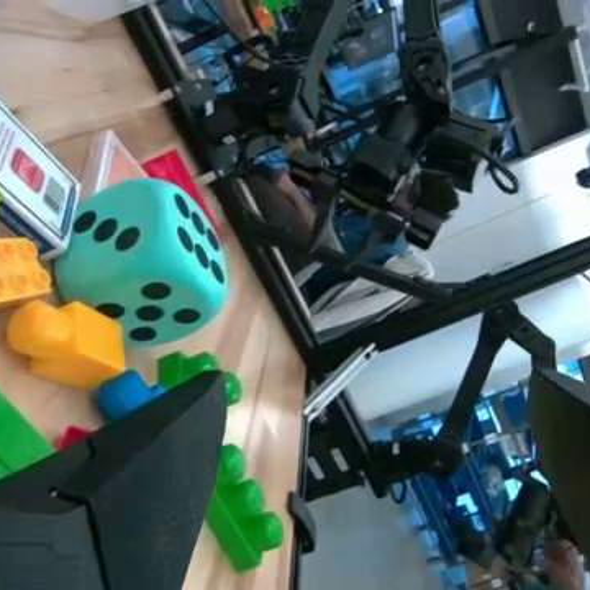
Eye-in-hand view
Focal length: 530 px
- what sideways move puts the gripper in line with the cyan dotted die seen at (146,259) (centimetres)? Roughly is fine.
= left by 12
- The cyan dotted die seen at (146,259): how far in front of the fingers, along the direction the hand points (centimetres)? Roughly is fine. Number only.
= 19
